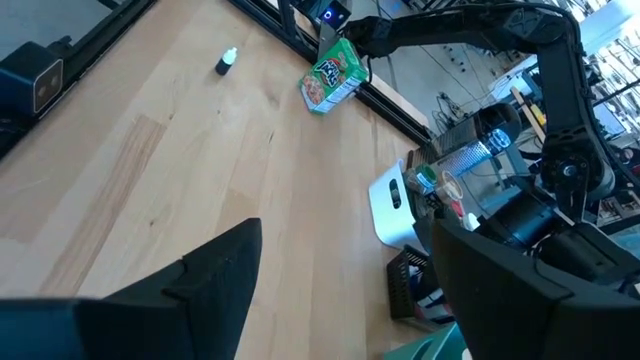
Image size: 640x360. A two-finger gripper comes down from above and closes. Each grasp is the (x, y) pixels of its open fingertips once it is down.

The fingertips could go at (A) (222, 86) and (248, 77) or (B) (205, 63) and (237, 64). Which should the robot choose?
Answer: B

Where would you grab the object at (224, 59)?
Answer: [[212, 58], [234, 73]]

